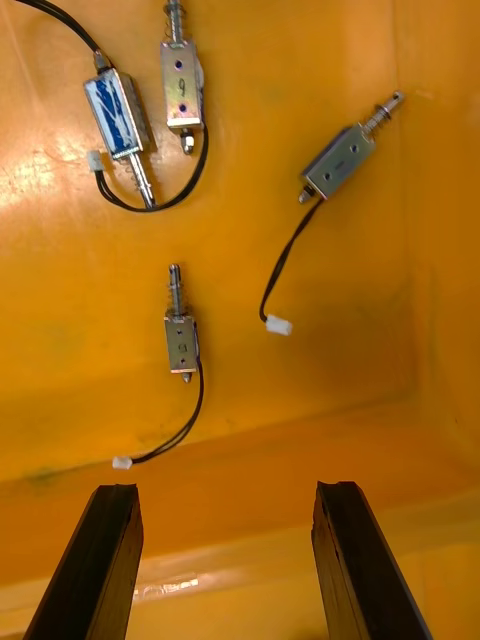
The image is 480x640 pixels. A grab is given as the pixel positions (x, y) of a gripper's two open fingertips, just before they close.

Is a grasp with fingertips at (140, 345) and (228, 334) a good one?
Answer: Yes

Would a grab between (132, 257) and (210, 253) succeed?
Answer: No

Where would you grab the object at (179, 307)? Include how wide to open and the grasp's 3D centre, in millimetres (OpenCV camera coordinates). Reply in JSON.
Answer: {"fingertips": [[144, 318], [217, 310]], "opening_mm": 37, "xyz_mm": [-25, 2, 196]}

